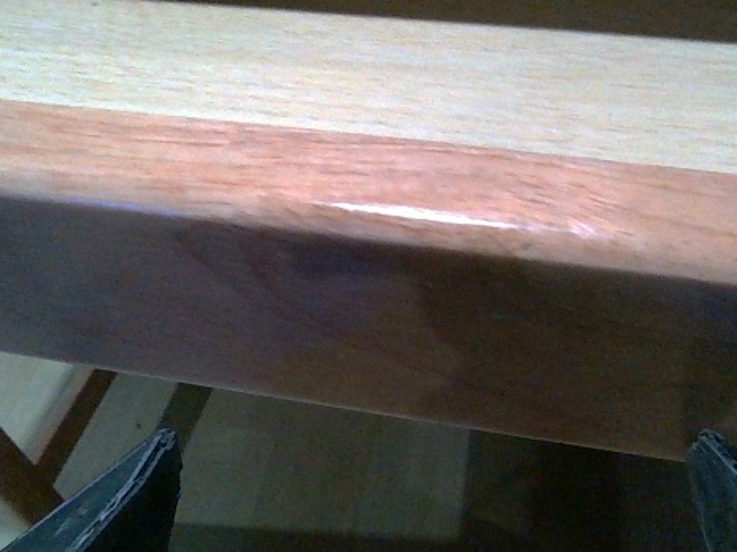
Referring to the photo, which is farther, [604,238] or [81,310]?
[81,310]

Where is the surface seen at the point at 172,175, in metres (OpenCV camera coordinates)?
(-0.029, -0.015, 0.093)

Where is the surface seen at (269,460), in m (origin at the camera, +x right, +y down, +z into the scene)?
(-0.134, 0.251, 0.845)

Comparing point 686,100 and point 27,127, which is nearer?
point 27,127

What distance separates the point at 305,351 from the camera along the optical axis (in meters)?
0.108

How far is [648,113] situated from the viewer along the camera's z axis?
0.456 feet

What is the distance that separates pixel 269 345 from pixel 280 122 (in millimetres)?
54

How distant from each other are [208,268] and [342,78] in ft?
0.234

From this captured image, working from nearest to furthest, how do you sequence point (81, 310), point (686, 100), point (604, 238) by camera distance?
point (604, 238), point (81, 310), point (686, 100)

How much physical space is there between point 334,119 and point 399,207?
5.9 cm

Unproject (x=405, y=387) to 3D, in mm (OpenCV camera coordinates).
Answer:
(7, 20, 110)

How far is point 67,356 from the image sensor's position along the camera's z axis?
0.123m

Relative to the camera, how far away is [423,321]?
0.096 meters

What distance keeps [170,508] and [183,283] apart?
35 millimetres

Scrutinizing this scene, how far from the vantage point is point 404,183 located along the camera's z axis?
0.091 m

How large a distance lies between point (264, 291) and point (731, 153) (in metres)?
0.100

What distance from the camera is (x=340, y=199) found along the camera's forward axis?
89 millimetres

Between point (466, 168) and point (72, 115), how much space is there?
0.212ft

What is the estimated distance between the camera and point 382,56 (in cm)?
15.6

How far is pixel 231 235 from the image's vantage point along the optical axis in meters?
0.092

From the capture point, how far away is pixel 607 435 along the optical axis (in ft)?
0.353

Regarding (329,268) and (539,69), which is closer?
(329,268)

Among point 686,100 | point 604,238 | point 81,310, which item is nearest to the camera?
point 604,238
